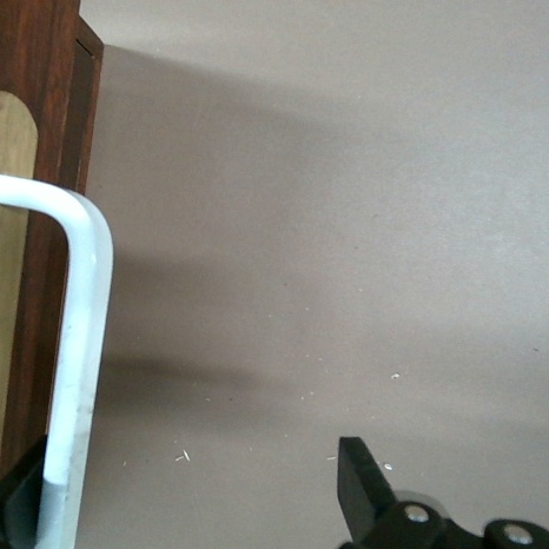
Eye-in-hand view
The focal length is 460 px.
> How do I reposition the tool tip sideways and up or down so it's aimed at the handle located at x=83, y=223? Measure in centimetres.
left by 2.8 cm / up by 8.3 cm
> What distance separates the handle located at x=83, y=223 from the camera? Measure in centimetres.
11.8 cm
